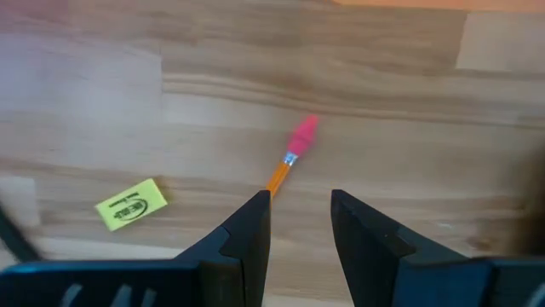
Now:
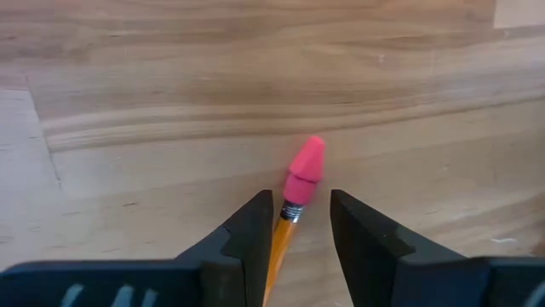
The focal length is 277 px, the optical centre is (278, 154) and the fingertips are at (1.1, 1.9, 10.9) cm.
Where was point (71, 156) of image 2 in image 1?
[174, 97]
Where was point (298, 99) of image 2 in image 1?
[310, 89]
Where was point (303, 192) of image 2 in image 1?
[300, 147]
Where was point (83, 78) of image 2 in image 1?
[190, 53]
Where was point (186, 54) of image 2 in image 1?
[251, 50]
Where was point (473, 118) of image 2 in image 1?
[433, 127]
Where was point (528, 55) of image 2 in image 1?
[479, 91]
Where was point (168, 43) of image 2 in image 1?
[242, 42]
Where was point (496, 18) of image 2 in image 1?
[458, 61]
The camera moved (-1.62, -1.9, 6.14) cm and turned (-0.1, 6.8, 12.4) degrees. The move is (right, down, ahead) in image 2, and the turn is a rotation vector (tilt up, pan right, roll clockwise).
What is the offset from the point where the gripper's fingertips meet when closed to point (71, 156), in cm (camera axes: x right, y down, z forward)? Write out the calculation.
Same point in image 1: (174, 97)
Lens distortion: small
Without the rotation = (174, 97) rotated by (0.1, -6.8, -12.4) degrees = (124, 122)
Disparity in x = 124 - 71 = 53 px
Pixels from centre = 124 - 278 = -154 px
Depth = (focal length * move right - pixels from centre * move ahead) / disparity = (277 * (-1.62) - (-154) * 6.14) / 53 = (-448.74 - (-945.56)) / 53 = 496.82 / 53 = 9.4 cm
Right of the camera = (x - centre x) * depth / focal length = (71 - 278) * 9.4 / 277 = -7.0 cm
Down from the camera = (y - centre y) * depth / focal length = (156 - 154) * 9.4 / 277 = 0.1 cm
Offset = (right, down, depth) - fingertips = (-7.0, 0.1, 9.4) - (1.1, 1.9, 10.9) = (-8.1, -1.8, -1.5) cm
Between the fingers? no
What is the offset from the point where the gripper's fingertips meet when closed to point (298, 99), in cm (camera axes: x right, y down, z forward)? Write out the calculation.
Same point in image 1: (310, 89)
Lens distortion: small
Without the rotation = (310, 89) rotated by (0.1, -6.8, -12.4) degrees = (263, 87)
Disparity in x = 263 - 298 = -35 px
Pixels from centre = 263 - 278 = -15 px
Depth = (focal length * move right - pixels from centre * move ahead) / disparity = (277 * (-1.62) - (-15) * 6.14) / (-35) = (-448.74 - (-92.1)) / (-35) = -356.64 / (-35) = 10.2 cm
Right of the camera = (x - centre x) * depth / focal length = (298 - 278) * 10.2 / 277 = 0.7 cm
Down from the camera = (y - centre y) * depth / focal length = (99 - 154) * 10.2 / 277 = -2.0 cm
Offset = (right, down, depth) - fingertips = (0.7, -2.0, 10.2) - (1.1, 1.9, 10.9) = (-0.4, -3.9, -0.7) cm
Between the fingers? no
